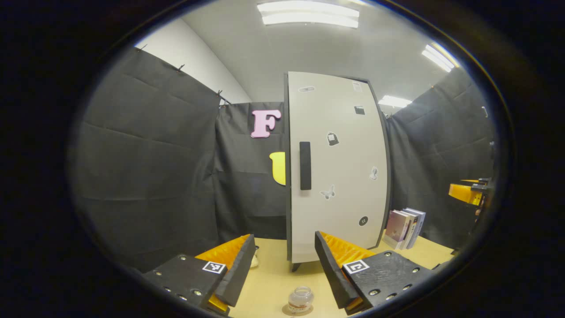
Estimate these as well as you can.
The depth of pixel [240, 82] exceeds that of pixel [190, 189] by 5.9 feet.
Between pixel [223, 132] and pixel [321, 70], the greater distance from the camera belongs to pixel [321, 70].
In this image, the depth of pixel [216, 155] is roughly 3.9 feet.
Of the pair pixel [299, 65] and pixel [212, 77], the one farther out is pixel [299, 65].
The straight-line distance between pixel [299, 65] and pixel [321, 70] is 1.4 feet.
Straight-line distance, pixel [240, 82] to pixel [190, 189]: 9.5 feet.
